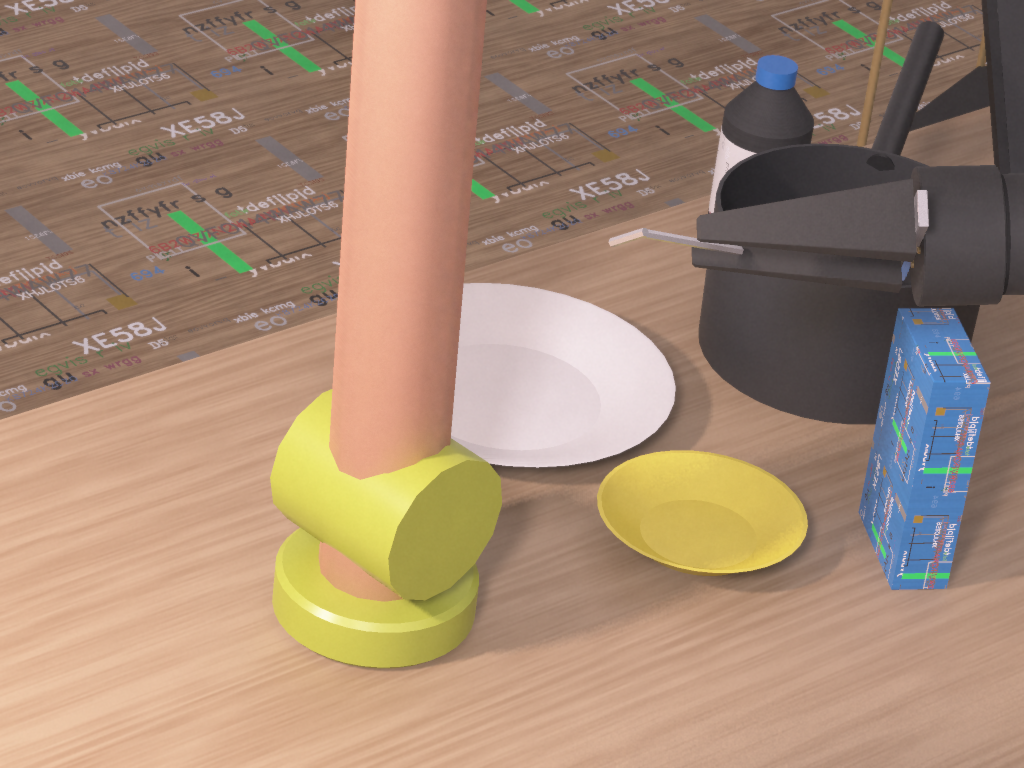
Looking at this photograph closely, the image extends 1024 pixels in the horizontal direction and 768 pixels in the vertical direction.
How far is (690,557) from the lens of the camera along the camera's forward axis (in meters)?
2.414

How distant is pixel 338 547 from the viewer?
7.424ft

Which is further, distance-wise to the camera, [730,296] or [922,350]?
[730,296]

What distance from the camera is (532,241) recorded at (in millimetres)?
4320

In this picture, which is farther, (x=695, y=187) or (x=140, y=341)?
(x=695, y=187)

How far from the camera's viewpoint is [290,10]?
474.6 cm

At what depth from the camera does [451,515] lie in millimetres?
2252

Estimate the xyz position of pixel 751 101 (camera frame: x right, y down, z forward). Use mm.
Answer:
(177, -209, 2717)

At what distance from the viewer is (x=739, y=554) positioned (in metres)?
2.423

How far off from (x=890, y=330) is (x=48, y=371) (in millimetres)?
1629

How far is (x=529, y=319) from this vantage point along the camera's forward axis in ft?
8.612

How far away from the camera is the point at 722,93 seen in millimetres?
4684

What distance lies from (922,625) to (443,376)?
391mm

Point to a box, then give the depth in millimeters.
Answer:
(923, 448), 2354 millimeters

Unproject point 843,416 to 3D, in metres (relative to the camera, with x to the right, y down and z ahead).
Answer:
(0.232, 0.023, 2.575)

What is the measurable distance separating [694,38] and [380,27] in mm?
2770

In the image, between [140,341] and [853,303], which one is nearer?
[853,303]

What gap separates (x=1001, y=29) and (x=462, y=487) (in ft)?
2.642
